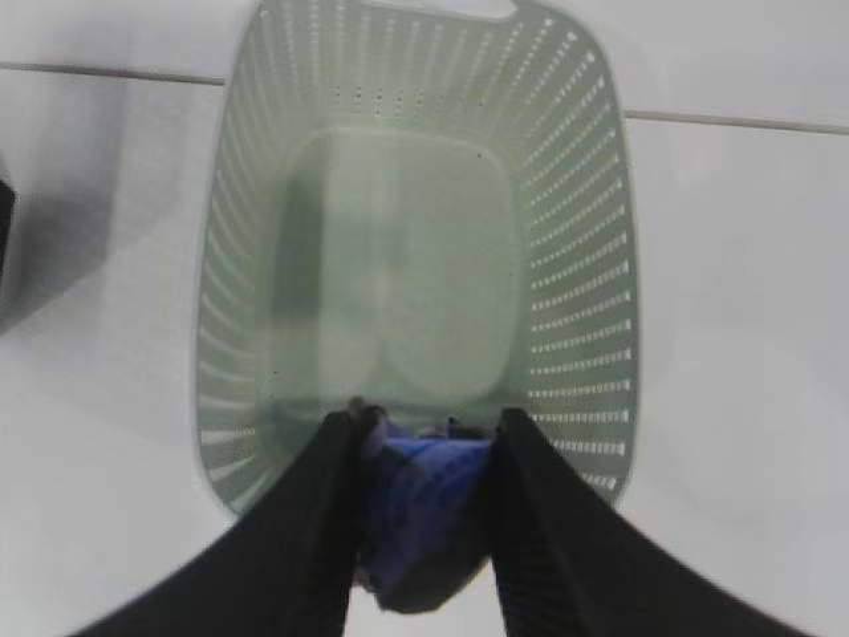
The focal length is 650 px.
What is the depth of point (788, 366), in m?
0.340
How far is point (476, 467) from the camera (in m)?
0.103
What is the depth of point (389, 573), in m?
0.103
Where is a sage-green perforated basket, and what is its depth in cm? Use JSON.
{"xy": [585, 266], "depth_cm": 27.7}
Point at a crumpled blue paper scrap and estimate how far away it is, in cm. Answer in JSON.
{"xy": [423, 512], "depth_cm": 9.9}
